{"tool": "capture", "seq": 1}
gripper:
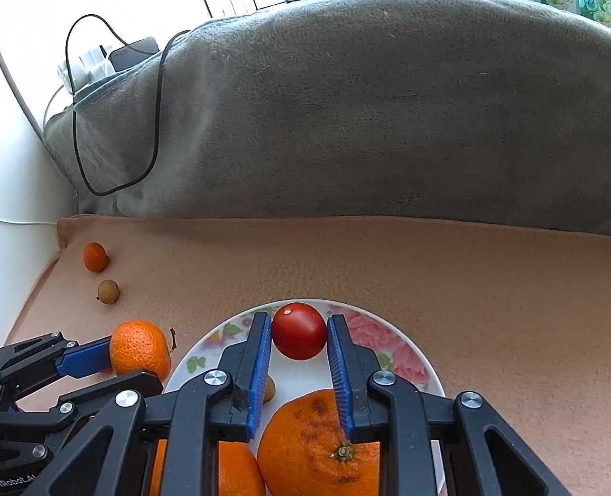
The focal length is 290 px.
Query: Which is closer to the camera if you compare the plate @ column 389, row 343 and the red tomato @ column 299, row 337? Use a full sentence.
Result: Depth-wise, of the plate @ column 389, row 343 and the red tomato @ column 299, row 337, the nearer is the red tomato.
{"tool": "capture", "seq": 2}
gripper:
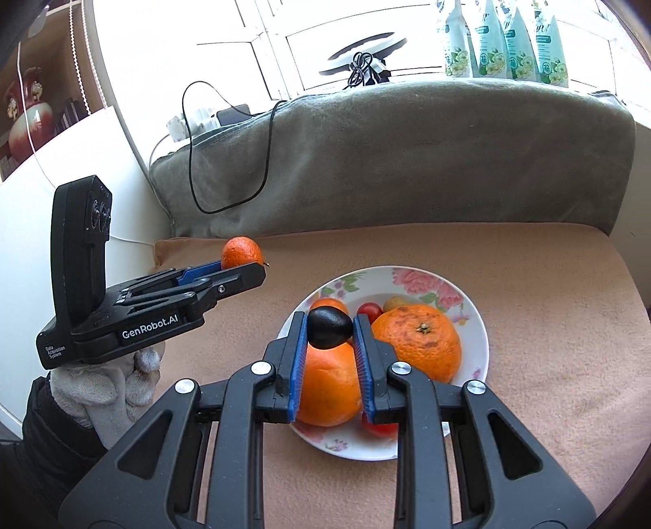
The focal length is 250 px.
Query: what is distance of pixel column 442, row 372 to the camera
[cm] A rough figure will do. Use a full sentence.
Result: The camera depth at pixel column 442, row 372 is 14 cm.
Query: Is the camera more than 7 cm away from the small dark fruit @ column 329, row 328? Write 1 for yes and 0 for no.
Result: 1
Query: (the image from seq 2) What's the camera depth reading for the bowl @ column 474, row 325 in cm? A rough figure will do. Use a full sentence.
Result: Measured from the camera, the bowl @ column 474, row 325 is 17 cm away.
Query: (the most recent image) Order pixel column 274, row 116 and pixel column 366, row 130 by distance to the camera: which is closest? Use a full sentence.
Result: Looking at pixel column 274, row 116 and pixel column 366, row 130, what sits nearer the lens is pixel column 366, row 130.
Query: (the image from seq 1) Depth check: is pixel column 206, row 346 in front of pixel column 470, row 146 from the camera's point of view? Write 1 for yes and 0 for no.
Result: 0
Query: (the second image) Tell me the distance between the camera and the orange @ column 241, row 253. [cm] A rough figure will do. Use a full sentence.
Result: The orange @ column 241, row 253 has a depth from the camera of 18 cm.
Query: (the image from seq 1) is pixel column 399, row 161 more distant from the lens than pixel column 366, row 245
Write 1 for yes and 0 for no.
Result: 0
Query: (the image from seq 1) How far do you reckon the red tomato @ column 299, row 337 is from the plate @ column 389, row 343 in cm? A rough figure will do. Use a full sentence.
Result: In the real scene, the red tomato @ column 299, row 337 and the plate @ column 389, row 343 are separated by 7 cm, point to point.
